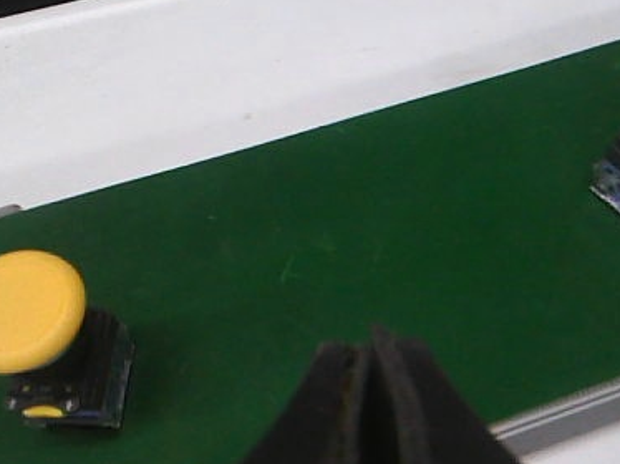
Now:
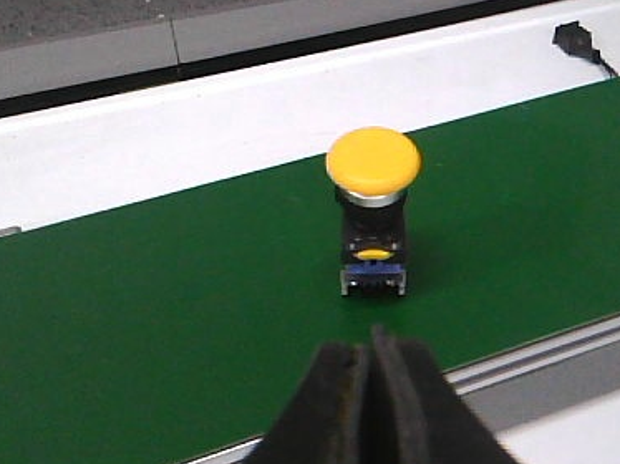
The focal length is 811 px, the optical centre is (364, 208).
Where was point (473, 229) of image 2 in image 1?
[559, 221]
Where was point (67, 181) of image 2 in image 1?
[72, 107]
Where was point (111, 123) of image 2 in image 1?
[120, 29]
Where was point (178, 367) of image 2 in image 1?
[212, 400]
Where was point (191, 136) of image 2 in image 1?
[214, 49]
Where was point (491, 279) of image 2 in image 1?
[581, 291]
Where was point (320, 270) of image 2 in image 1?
[376, 274]
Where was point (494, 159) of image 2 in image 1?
[585, 122]
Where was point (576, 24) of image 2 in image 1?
out of view
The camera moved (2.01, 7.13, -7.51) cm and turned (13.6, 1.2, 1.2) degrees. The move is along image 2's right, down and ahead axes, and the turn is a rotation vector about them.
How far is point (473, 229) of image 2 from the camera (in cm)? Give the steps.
Same point in image 1: (559, 221)
Lens distortion: small
Without the rotation = (559, 221) rotated by (-13.6, -1.2, -1.2) degrees = (549, 413)
Parallax in y = 413 - 229 = 184 px
Pixels from centre = 413 - 208 = 205 px
Depth = (focal length · move down - pixels from centre · move ahead) / parallax = (811 · 7.13 - 205 · (-7.51)) / 184 = (5782.43 - (-1539.55)) / 184 = 7321.98 / 184 = 39.8 cm
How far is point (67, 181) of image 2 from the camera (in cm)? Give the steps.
Same point in image 1: (72, 107)
Lens distortion: small
Without the rotation = (72, 107) rotated by (-13.6, -1.2, -1.2) degrees = (53, 307)
Parallax in y = 307 - 181 = 126 px
Pixels from centre = 307 - 208 = 99 px
Depth = (focal length · move down - pixels from centre · move ahead) / parallax = (811 · 7.13 - 99 · (-7.51)) / 126 = (5782.43 - (-743.49)) / 126 = 6525.92 / 126 = 51.8 cm
